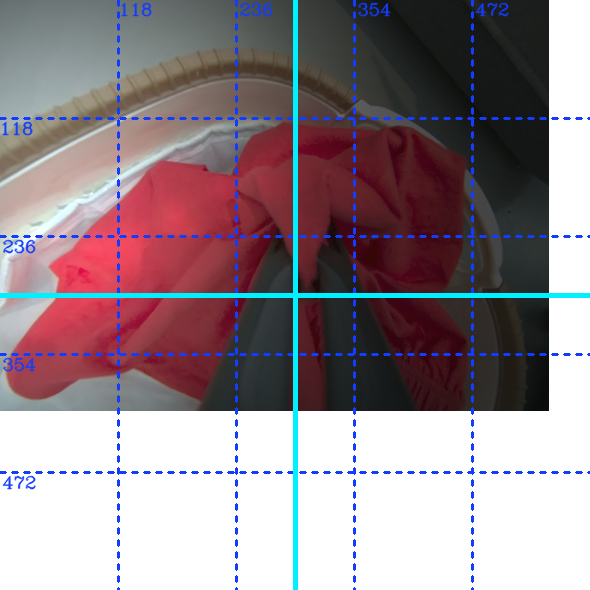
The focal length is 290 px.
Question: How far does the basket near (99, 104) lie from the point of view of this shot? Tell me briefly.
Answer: Looks like 0.10 m.

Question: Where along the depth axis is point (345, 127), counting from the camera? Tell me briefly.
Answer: The depth is 0.14 m.

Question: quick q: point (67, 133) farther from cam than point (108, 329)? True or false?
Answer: False

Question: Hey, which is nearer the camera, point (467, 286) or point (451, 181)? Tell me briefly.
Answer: The closer one is point (451, 181).

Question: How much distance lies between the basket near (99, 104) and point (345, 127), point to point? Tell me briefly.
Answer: Roughly 0.10 m in a straight line.

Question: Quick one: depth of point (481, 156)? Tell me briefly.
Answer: Roughly 0.34 m from the viewpoint.

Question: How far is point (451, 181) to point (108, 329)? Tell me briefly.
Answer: Close to 0.17 m.

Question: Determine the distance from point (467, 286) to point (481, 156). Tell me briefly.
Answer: Looks like 0.28 m.

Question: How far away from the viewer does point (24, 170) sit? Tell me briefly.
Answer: Close to 0.10 m.

